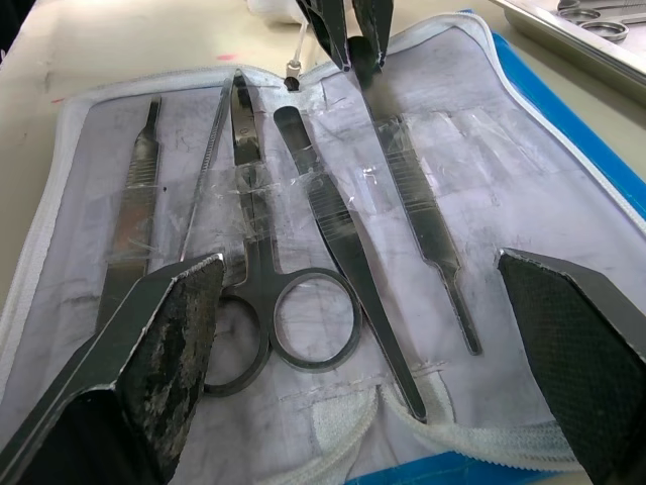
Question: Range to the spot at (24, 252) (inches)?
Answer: 4.6 in

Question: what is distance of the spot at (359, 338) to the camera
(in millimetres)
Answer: 93 mm

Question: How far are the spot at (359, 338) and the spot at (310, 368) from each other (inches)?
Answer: 0.5 in

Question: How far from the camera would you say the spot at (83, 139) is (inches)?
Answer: 5.5 in

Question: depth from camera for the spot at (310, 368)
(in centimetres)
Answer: 8.8 cm

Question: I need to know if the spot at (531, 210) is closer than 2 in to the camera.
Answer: no

